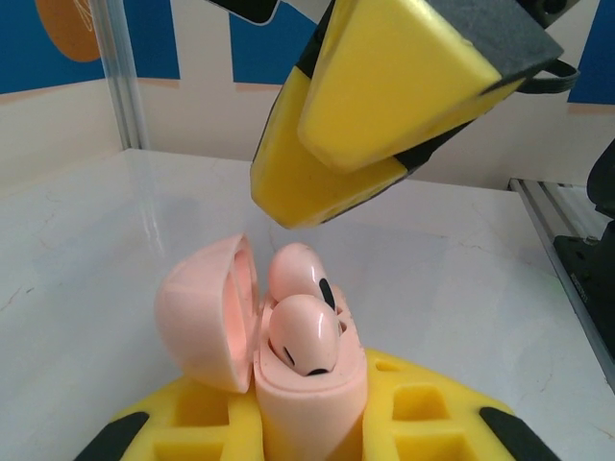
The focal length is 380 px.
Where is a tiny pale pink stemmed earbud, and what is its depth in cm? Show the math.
Pixel: (304, 326)
Opposite edges: (304, 294), (304, 376)
Span in pixels = 376 - 294 = 82 px
Physical span ≈ 1.4 cm
Distance = focal length · physical span / span in pixels = 380 · 1.4 / 82 = 6.5 cm
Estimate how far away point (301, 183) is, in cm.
10.7
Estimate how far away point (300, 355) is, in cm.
6.5
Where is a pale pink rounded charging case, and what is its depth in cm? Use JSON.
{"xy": [212, 319], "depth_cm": 6.1}
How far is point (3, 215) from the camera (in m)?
0.48
